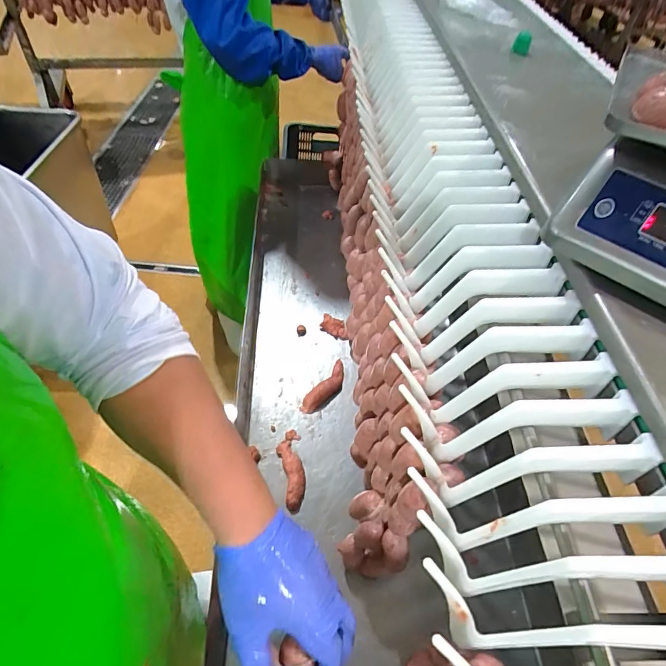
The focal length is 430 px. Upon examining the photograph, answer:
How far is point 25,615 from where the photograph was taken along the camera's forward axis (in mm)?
211

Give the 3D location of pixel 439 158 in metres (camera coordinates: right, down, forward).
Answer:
(0.145, -0.237, 0.582)

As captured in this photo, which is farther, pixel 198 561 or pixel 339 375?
pixel 198 561

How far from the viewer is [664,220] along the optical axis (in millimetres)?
373

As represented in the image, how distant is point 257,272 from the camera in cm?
95.6

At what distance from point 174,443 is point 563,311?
14.88 inches

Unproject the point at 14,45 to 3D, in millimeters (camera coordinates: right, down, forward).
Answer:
(-1509, -1362, 2028)

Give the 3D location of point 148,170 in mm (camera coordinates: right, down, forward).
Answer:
(-1023, -899, 2376)

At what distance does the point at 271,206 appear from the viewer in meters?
1.097

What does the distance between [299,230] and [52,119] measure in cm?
90.6

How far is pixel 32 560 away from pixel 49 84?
262.7 centimetres

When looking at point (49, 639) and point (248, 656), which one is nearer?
point (49, 639)

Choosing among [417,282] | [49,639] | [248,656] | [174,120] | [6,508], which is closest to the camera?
[6,508]

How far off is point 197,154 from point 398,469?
1.051 m

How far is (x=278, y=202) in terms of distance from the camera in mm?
1091

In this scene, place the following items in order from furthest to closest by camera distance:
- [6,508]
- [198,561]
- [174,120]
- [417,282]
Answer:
1. [174,120]
2. [198,561]
3. [417,282]
4. [6,508]

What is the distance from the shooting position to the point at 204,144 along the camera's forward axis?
3.688 ft

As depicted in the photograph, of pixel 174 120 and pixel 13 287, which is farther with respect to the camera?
pixel 174 120

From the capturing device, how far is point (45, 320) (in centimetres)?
27.6

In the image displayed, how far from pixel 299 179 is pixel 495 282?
812 millimetres

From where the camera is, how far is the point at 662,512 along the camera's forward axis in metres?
0.295

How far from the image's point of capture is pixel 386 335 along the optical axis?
52.7 cm

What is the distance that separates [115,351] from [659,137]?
0.466 meters
